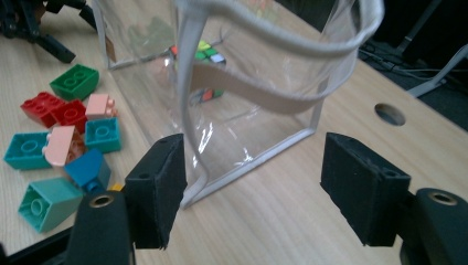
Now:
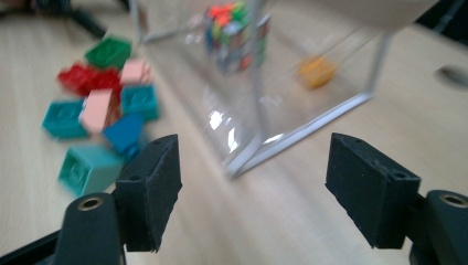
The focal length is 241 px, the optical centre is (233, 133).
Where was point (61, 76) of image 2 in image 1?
[25, 105]
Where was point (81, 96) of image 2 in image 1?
[45, 127]
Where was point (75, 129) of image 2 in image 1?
[39, 161]
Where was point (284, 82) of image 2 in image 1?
[239, 116]
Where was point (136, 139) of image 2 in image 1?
[97, 174]
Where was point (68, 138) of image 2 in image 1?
[30, 171]
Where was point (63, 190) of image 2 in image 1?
[22, 222]
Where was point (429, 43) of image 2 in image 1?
[369, 82]
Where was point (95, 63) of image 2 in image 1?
[61, 93]
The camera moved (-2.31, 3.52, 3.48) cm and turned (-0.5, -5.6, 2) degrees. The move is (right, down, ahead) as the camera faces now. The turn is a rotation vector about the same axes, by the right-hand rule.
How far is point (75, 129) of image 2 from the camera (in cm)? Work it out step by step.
In image 1: (39, 161)
Lens distortion: small
Without the rotation = (39, 161) rotated by (0.5, 5.6, -2) degrees = (76, 163)
Parallax in y = 163 - 129 = 34 px
Pixels from centre = 163 - 133 = 30 px
Depth = (focal length * move down - pixels from centre * move ahead) / parallax = (241 * 3.52 - 30 * 3.48) / 34 = (848.32 - 104.4) / 34 = 743.92 / 34 = 21.9 cm
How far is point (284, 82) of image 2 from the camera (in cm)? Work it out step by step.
In image 1: (239, 116)
Lens distortion: small
Without the rotation = (239, 116) rotated by (0.5, 5.6, -2) degrees = (262, 113)
Parallax in y = 113 - 82 = 31 px
Pixels from centre = 113 - 133 = -20 px
Depth = (focal length * move down - pixels from centre * move ahead) / parallax = (241 * 3.52 - (-20) * 3.48) / 31 = (848.32 - (-69.6)) / 31 = 917.92 / 31 = 29.6 cm
